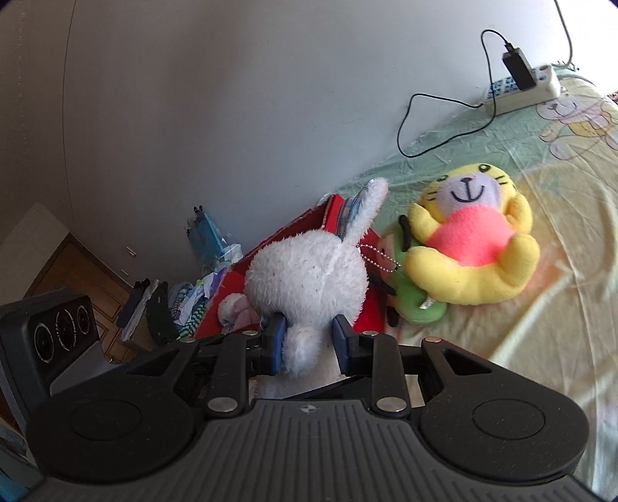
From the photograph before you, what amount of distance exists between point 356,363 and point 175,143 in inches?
39.52

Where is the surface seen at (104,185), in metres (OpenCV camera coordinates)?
(-1.089, -0.346, 1.213)

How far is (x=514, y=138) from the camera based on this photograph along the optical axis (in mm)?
342

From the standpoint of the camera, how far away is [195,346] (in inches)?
3.39

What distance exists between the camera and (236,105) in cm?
70.4

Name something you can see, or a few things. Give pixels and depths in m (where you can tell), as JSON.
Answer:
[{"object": "yellow tiger plush", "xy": [476, 251], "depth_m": 0.221}, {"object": "bedsheet", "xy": [560, 309]}]

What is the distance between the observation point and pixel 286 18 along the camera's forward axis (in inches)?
19.18

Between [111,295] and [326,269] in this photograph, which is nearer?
[326,269]

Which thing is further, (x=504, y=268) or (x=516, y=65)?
(x=516, y=65)

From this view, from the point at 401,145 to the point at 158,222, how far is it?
3.824 feet

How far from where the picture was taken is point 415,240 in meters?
0.289

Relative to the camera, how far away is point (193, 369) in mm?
79

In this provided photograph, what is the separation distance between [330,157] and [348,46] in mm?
308

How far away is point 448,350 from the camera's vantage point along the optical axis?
0.265 feet

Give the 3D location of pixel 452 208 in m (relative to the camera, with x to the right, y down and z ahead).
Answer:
(0.141, -0.043, 0.263)

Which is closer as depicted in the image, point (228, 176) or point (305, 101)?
point (305, 101)

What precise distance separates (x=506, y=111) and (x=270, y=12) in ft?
1.766

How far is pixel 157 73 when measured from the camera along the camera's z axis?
67.1 centimetres
